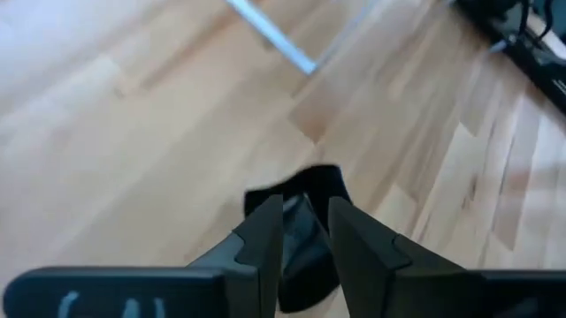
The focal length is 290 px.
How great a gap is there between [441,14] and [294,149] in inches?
13.47

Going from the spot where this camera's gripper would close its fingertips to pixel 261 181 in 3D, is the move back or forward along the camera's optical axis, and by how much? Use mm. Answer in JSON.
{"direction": "forward", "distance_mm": 129}

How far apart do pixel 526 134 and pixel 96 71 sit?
0.532 meters

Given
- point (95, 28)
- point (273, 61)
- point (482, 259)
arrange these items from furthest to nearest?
1. point (482, 259)
2. point (273, 61)
3. point (95, 28)

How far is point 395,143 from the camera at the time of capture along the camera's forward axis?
0.309 meters

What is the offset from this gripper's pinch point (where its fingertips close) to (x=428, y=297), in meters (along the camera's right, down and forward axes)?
(0.014, 0.004, -0.061)

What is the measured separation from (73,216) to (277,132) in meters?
0.162

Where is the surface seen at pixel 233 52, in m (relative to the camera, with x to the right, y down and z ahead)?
(-0.048, -0.101, 0.264)

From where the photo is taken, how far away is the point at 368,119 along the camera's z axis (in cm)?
30.4

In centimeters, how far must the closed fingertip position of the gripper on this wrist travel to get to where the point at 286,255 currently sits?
12.3

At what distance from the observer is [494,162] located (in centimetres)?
36.5

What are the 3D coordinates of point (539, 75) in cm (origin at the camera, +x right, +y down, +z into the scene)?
(40.6, -13.7, 45.2)

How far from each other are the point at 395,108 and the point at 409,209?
0.377ft

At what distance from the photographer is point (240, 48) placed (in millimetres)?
268

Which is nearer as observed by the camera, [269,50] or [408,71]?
[269,50]

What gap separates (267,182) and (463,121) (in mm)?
283

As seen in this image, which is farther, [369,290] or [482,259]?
[482,259]

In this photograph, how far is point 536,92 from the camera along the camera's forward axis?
1.503 feet

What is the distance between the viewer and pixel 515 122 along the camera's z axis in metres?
0.410

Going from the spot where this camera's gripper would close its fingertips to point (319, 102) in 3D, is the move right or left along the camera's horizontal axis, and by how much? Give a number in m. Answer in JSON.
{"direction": "right", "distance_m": 0.025}

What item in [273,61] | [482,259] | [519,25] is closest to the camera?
[273,61]

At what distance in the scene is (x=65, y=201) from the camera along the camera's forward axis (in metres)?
0.184

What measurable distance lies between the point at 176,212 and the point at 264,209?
5.49 inches

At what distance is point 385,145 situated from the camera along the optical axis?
0.302 m

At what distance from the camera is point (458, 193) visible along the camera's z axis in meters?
0.325

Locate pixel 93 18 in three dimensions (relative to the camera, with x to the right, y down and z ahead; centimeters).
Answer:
(-15.1, -11.2, 22.3)

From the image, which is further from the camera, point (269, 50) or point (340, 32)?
point (340, 32)
